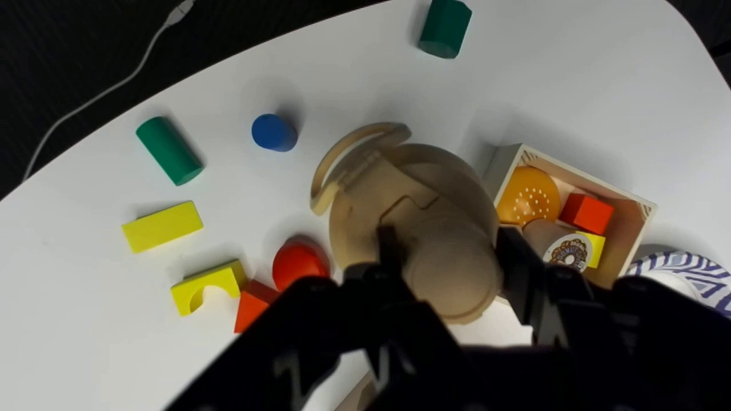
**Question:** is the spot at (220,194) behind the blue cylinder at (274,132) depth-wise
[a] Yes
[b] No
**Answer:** [a]

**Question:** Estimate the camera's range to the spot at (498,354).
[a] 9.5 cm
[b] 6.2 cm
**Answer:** [a]

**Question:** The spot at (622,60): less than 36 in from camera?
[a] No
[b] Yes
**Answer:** [b]

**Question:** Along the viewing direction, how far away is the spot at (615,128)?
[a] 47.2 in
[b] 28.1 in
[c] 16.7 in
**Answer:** [c]

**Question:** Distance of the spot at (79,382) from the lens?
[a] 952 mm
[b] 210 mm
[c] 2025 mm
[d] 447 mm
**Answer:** [d]

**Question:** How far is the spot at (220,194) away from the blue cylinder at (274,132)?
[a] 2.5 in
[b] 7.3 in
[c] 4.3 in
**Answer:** [c]

